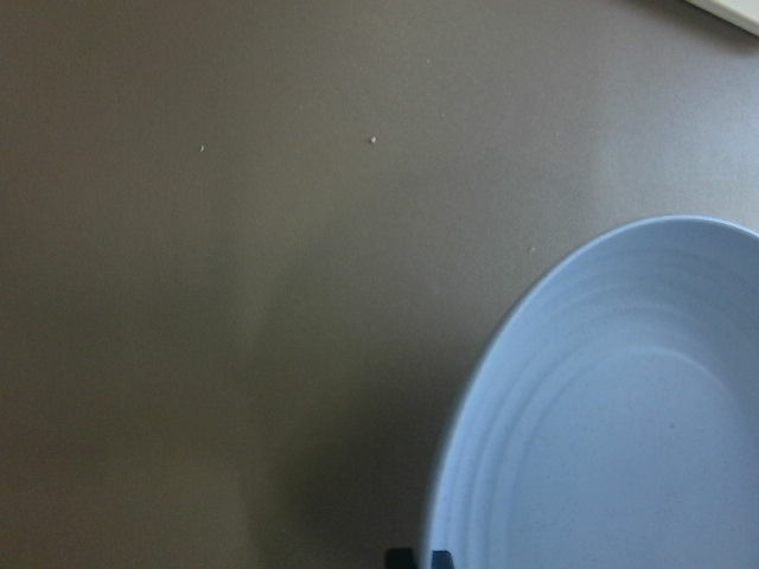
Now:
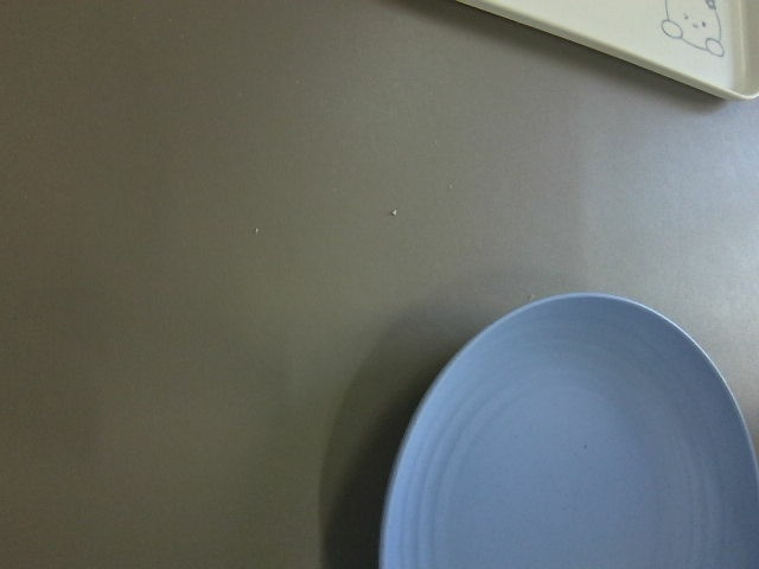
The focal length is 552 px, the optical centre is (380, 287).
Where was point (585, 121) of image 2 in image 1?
[605, 52]
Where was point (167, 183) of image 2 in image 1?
[93, 83]
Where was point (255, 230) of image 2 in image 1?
[201, 148]
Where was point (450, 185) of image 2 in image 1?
[442, 113]
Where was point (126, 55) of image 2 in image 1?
out of view
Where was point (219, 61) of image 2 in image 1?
out of view
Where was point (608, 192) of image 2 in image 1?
[628, 136]
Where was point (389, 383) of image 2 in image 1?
[357, 339]
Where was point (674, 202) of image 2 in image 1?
[703, 153]
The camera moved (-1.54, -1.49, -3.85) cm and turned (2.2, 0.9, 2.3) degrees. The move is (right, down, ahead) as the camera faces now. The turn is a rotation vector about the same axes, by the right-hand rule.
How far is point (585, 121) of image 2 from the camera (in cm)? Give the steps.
Same point in image 1: (605, 52)
Lens distortion: small
Without the rotation = (605, 52) rotated by (-2.2, -0.9, -2.3) degrees = (583, 70)
Parallax in y = 70 - 121 = -51 px
Pixels from centre = 70 - 287 = -217 px
Depth = (focal length × move down - pixels from centre × move ahead) / parallax = (552 × (-1.49) - (-217) × (-3.85)) / (-51) = (-822.48 - 835.45) / (-51) = -1657.93 / (-51) = 32.5 cm
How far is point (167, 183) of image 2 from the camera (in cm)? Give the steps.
Same point in image 1: (93, 83)
Lens distortion: small
Without the rotation = (93, 83) rotated by (-2.2, -0.9, -2.3) degrees = (78, 117)
Parallax in x = 78 - 167 = -89 px
Pixels from centre = 78 - 380 = -302 px
Depth = (focal length × move right - pixels from centre × move ahead) / parallax = (552 × (-1.54) - (-302) × (-3.85)) / (-89) = (-850.08 - 1162.7) / (-89) = -2012.78 / (-89) = 22.6 cm
